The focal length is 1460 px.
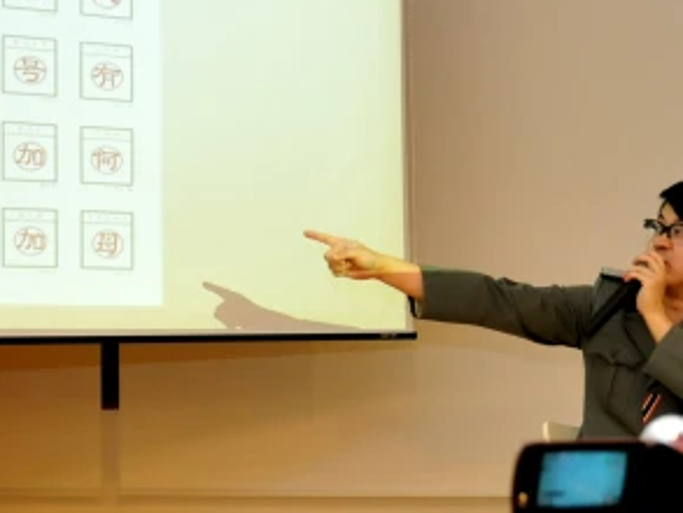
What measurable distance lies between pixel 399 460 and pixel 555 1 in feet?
4.39

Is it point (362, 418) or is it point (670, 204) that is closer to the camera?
point (670, 204)

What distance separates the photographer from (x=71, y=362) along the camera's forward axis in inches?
165

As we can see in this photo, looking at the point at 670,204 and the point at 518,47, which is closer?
the point at 670,204

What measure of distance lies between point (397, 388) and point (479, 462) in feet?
0.99

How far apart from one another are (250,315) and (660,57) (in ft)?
4.59

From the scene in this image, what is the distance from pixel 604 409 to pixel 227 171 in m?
1.01

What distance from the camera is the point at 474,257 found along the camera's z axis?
13.3 feet

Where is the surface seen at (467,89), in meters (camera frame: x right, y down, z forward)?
(0.35, -0.47, 4.07)

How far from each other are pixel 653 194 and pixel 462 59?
2.12 feet

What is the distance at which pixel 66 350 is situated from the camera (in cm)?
419

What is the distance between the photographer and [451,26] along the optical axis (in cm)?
409

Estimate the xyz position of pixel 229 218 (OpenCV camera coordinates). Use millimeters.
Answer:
(-257, -89, 3365)

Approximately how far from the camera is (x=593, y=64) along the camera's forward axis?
13.1 feet

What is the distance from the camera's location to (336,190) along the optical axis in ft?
11.4

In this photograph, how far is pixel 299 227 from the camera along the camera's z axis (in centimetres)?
344

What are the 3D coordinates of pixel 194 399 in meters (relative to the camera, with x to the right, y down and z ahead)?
(-0.41, 0.40, 4.14)

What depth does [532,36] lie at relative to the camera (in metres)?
4.04

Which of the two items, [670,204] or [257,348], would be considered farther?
[257,348]

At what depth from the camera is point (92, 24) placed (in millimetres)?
3221

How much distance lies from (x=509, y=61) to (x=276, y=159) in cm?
94
